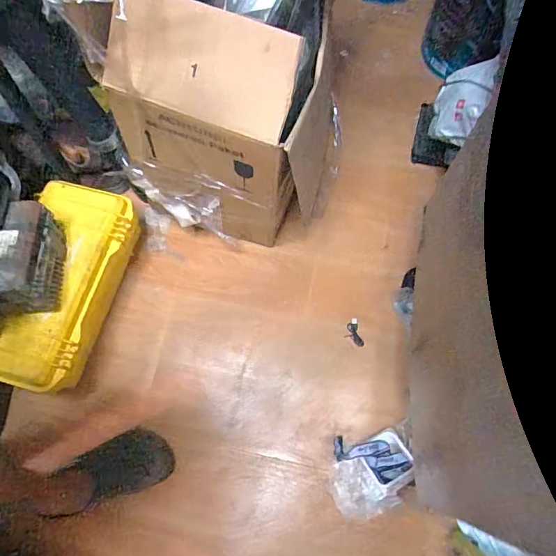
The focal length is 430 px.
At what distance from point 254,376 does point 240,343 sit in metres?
0.082

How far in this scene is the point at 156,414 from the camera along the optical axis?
35.36 inches

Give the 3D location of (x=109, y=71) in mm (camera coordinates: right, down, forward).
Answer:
(-251, -307, 634)

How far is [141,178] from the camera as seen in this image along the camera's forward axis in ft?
2.743

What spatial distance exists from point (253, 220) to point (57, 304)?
0.407 m

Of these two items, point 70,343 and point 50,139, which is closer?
point 70,343

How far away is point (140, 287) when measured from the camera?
0.981 metres

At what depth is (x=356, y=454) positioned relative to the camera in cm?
80.4

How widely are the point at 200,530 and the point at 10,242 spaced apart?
0.640 meters

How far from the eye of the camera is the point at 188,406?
0.901 meters

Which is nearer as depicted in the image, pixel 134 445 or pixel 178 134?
pixel 178 134

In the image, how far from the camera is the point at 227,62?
61.9 centimetres

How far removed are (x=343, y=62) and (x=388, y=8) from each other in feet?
0.587

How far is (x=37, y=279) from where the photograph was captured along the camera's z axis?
2.427ft

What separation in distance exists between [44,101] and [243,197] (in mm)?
424

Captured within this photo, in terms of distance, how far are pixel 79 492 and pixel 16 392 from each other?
9.63 inches

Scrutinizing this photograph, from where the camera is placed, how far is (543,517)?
726mm

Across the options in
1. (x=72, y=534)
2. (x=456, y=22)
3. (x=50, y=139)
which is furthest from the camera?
(x=456, y=22)

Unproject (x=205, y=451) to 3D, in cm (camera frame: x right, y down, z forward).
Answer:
(-14.7, 35.3, 86.8)

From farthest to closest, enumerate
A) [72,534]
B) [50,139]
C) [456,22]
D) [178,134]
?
1. [456,22]
2. [50,139]
3. [72,534]
4. [178,134]

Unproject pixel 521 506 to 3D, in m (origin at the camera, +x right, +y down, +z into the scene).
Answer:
(0.424, 0.398, 0.743)

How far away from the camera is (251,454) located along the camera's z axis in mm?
861

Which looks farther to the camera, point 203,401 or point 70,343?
point 203,401
